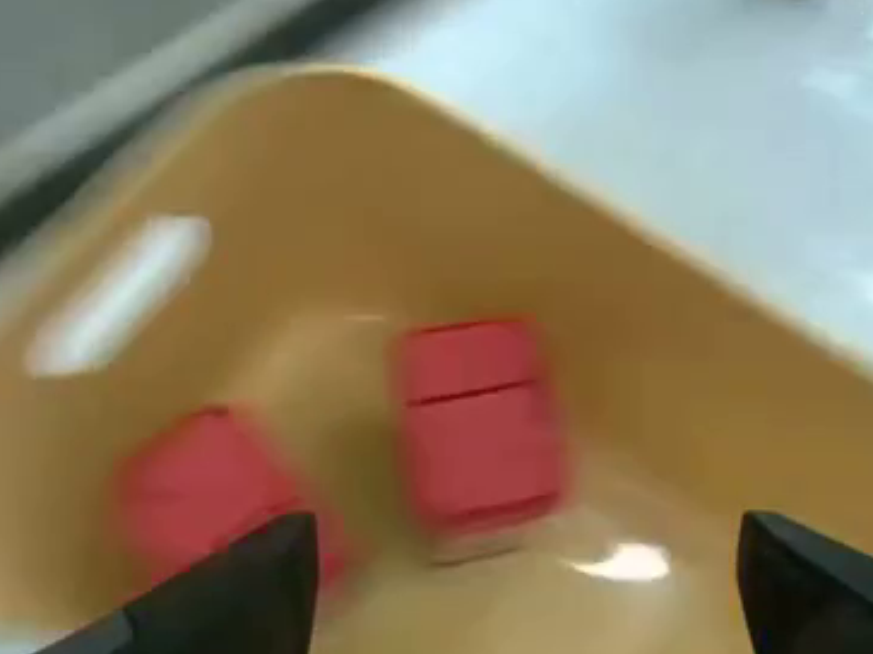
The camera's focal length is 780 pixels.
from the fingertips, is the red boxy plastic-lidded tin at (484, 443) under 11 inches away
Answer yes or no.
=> Yes
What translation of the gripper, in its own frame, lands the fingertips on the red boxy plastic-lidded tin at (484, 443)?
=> 0.2 inches left, then 1.2 inches down, then 4.6 inches forward
